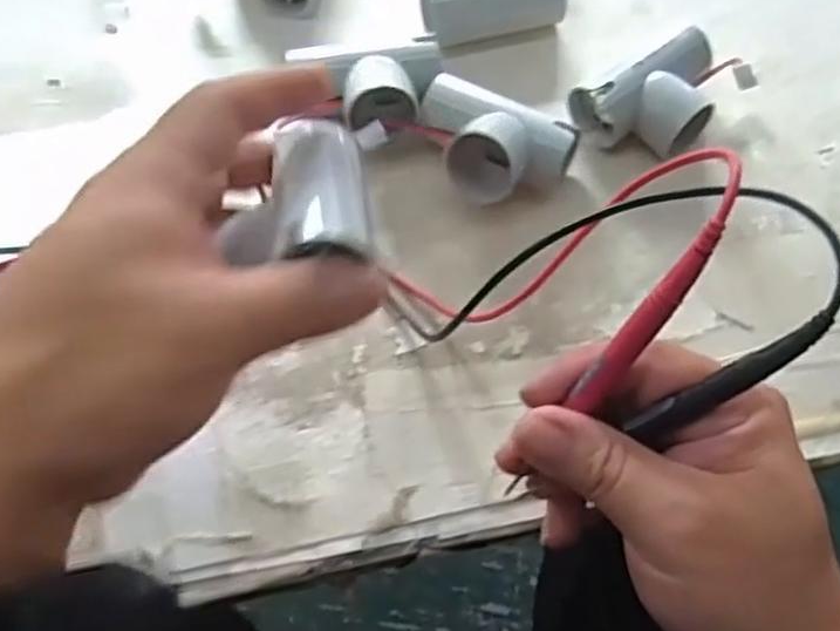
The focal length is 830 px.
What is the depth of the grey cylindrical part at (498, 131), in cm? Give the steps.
Edge pixels: (419, 109), (566, 170)
Real size ~ 7.6 cm
Size in pixels = sqrt((566 - 419)**2 + (170 - 109)**2) = 159 px
Depth = focal length * real size / size in pixels = 830 * 7.6 / 159 = 39.7 cm
